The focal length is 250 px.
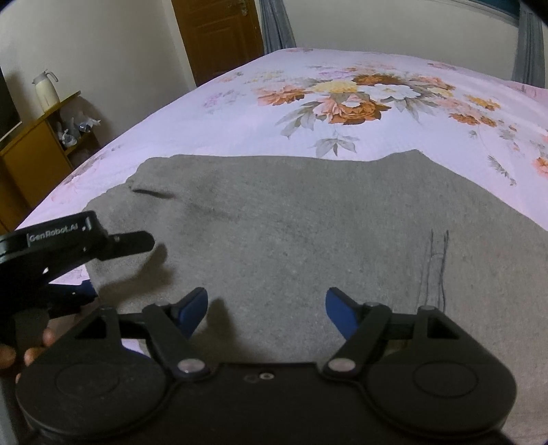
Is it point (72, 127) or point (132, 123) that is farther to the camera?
point (132, 123)

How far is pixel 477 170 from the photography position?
0.230 m

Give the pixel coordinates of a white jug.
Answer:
(45,91)

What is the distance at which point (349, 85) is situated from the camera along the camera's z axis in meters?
0.471

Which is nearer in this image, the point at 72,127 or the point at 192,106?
the point at 192,106

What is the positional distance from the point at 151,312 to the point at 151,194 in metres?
0.177

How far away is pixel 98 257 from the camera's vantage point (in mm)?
152

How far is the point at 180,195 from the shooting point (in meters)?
0.217

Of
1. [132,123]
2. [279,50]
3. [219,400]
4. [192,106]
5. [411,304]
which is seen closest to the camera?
[219,400]

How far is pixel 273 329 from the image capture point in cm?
15.2

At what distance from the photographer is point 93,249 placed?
5.63 inches

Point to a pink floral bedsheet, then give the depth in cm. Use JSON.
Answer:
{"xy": [240, 130], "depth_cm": 38.4}

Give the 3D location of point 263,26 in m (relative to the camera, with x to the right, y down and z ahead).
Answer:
(-0.056, -1.500, 1.391)

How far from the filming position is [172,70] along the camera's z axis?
192.8 cm

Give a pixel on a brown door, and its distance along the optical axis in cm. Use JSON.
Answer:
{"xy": [219, 34], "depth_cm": 164.0}

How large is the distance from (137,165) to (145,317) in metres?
0.369

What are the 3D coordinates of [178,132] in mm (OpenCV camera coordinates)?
(-172, -186, 426)

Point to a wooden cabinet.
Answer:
(27, 154)

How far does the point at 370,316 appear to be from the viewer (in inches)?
3.30

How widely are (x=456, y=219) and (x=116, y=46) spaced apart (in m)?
2.334

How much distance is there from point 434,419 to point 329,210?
0.594ft
